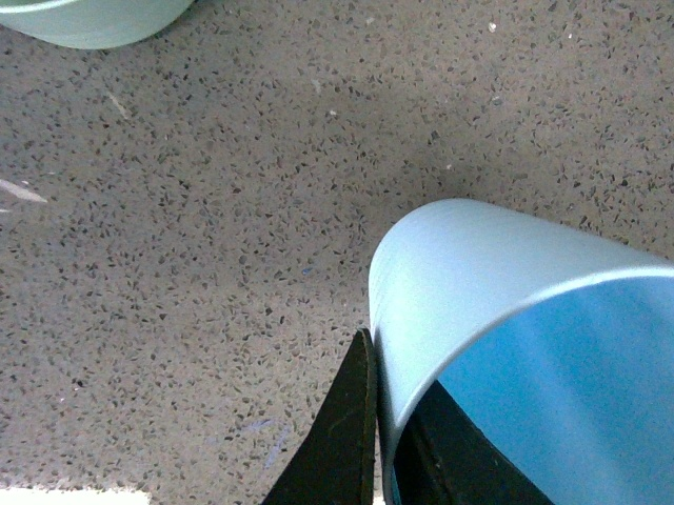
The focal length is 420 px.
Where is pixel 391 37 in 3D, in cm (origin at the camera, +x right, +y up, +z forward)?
(2.2, 9.0, 17.0)

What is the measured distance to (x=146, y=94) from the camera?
0.167 m

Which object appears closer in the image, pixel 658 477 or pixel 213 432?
pixel 658 477

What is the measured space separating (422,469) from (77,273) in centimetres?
15.4

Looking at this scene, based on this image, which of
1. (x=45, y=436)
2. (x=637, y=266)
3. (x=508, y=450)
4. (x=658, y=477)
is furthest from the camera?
(x=45, y=436)

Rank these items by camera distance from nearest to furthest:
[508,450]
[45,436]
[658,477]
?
[658,477], [508,450], [45,436]

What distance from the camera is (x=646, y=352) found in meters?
0.107

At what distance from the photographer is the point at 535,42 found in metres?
0.171

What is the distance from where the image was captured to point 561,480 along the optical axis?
109mm

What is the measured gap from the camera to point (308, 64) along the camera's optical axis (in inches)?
6.65

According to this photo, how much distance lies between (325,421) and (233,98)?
5.51 inches

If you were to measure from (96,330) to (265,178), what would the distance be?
8.9 centimetres

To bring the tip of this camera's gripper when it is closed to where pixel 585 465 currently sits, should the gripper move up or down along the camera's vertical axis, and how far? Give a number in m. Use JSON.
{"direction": "down", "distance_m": 0.033}

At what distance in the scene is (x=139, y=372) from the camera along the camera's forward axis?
0.162 m

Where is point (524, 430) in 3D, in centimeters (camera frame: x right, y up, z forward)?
(5.5, -5.0, 12.1)

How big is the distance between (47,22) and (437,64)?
13.7cm

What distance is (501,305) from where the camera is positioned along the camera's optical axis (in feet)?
0.208

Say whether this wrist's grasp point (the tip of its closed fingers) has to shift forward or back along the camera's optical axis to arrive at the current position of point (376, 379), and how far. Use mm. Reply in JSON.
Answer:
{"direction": "back", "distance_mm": 20}

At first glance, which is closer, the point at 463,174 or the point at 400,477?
the point at 400,477

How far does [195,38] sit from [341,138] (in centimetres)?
7.2

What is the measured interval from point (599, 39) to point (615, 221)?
0.248 feet

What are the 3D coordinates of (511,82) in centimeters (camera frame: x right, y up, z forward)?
(7.1, 7.2, 17.0)

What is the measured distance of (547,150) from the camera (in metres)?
0.169

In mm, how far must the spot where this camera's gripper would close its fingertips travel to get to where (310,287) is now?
67

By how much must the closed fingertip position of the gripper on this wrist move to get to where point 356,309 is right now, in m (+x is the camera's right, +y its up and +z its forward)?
(-0.001, 0.001, 0.063)

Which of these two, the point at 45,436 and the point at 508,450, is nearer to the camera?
the point at 508,450

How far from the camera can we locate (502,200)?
6.62 inches
